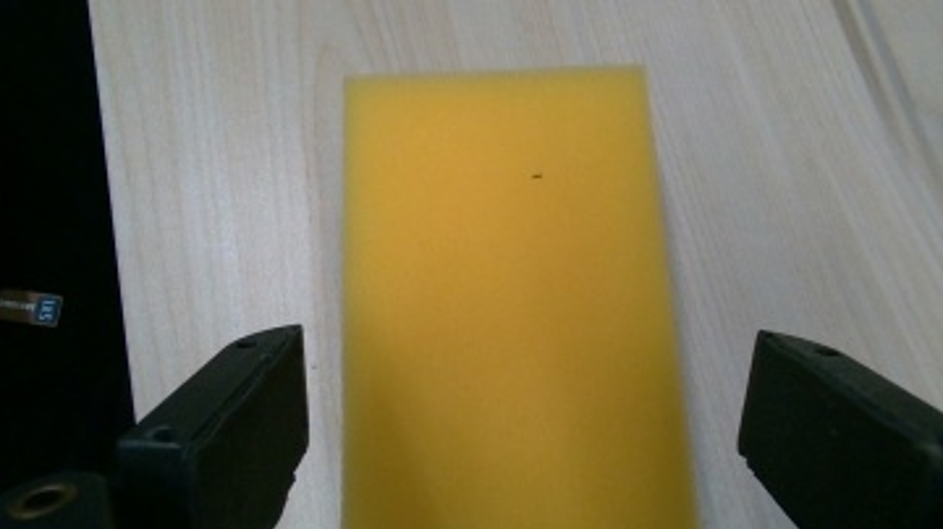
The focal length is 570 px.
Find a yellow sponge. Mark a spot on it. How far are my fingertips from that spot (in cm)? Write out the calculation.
Where the fingertips would meet: pixel (513, 347), depth ≈ 11.2 cm
Yellow sponge: pixel (517, 483), depth ≈ 11.1 cm
Ahead = object depth - fingertip depth = 11.1 - 11.2 = -0.1 cm
Right of the fingertips ≈ 0.1 cm
Down from the fingertips ≈ 2.6 cm
Total distance = √(ahead² + right² + down²) = √((-0.1)² + 0.1² + 2.6²) = 2.6 cm
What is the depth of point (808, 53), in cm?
16.8
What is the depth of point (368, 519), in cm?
11.0
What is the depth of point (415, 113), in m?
0.128
